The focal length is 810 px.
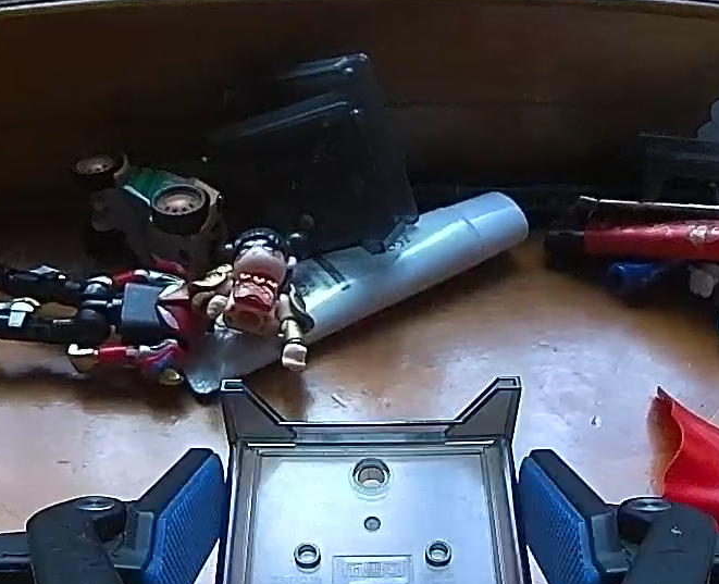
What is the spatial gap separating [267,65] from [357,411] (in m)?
0.13

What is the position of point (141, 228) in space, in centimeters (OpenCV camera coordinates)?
(-7.4, -2.1, 27.0)

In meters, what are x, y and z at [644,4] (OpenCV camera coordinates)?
(0.108, -0.109, 0.283)

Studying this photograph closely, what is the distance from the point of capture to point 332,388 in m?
0.24

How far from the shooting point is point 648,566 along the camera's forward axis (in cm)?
8.9

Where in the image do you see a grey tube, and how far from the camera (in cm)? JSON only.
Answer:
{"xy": [413, 255], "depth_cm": 26.9}

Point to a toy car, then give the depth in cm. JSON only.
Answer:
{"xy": [151, 201], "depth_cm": 25.8}

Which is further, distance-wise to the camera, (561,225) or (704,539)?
(561,225)

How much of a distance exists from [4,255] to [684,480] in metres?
0.25

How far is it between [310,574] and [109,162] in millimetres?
187

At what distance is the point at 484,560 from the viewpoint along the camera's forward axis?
0.437ft

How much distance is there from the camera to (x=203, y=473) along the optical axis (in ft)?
0.43

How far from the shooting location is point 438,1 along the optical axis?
27.6 cm

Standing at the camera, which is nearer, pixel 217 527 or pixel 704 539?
pixel 704 539

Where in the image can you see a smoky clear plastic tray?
(370,507)

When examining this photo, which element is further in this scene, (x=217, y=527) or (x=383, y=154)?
(x=383, y=154)

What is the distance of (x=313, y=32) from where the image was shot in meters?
0.28

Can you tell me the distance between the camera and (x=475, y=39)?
0.939 ft

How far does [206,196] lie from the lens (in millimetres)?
260

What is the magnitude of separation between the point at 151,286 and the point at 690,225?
0.18m
